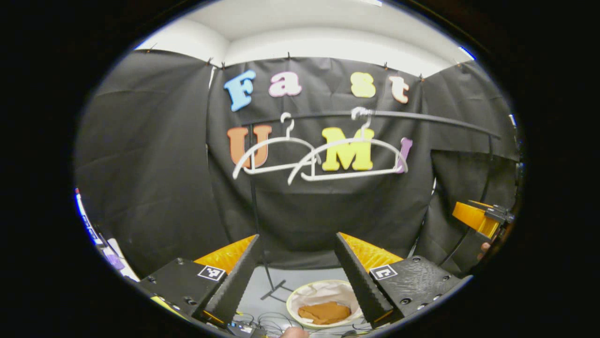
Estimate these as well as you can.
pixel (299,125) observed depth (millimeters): 862
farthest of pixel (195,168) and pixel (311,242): pixel (311,242)
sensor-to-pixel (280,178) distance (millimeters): 927
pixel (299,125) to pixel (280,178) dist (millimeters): 388
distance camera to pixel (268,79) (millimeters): 823
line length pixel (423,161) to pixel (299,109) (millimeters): 934
